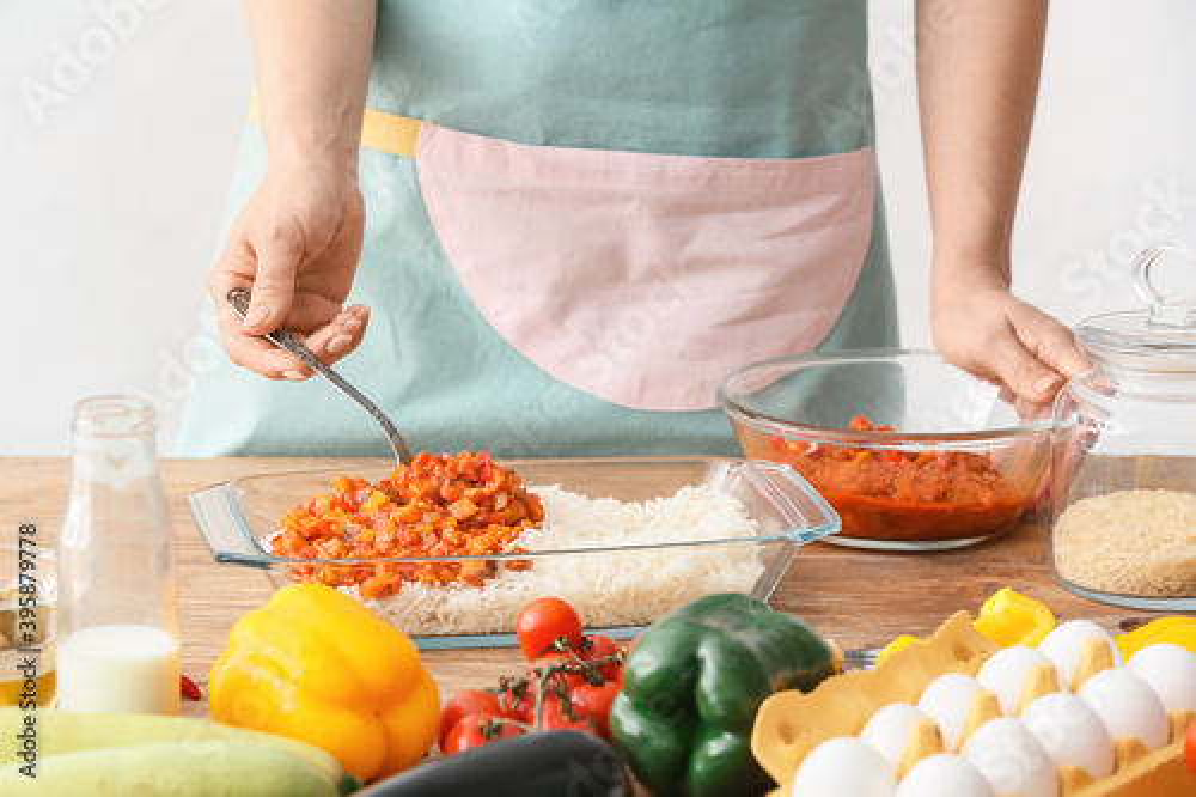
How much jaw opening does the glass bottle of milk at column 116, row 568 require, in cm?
It's about 5.3 centimeters across.

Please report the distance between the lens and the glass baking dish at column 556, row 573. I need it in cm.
Roughly 117.0 centimeters.

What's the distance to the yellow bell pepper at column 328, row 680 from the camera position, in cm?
100.3 centimeters or so.

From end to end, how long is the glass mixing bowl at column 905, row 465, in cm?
About 21.5 centimeters.

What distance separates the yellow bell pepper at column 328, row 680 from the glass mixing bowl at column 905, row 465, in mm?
Somewhere around 450 millimeters.

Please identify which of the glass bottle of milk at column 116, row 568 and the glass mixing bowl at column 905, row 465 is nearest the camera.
The glass bottle of milk, I think.

